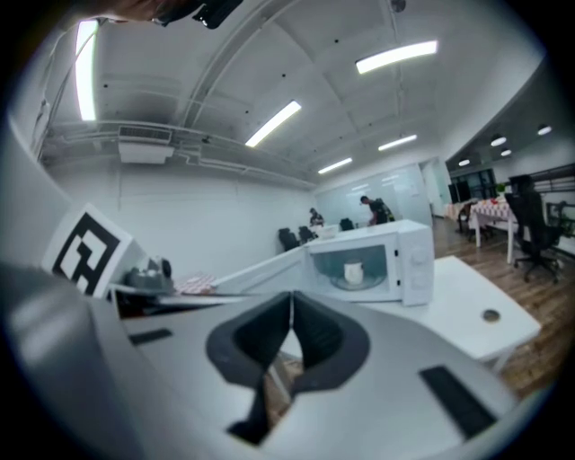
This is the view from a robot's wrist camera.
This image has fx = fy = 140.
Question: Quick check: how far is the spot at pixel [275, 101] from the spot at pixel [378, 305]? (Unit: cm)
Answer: 347 centimetres.

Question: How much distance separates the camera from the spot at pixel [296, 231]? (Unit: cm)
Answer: 480 centimetres.

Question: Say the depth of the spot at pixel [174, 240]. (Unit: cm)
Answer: 211 centimetres.

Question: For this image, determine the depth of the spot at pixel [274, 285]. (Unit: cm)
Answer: 38 centimetres.

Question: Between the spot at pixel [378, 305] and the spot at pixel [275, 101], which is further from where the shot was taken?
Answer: The spot at pixel [275, 101].

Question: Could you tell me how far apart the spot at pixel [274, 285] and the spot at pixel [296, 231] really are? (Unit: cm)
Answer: 442 centimetres.

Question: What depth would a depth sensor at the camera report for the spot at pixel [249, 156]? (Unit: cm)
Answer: 349 centimetres.

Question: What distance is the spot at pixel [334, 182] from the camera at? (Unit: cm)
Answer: 551 centimetres.

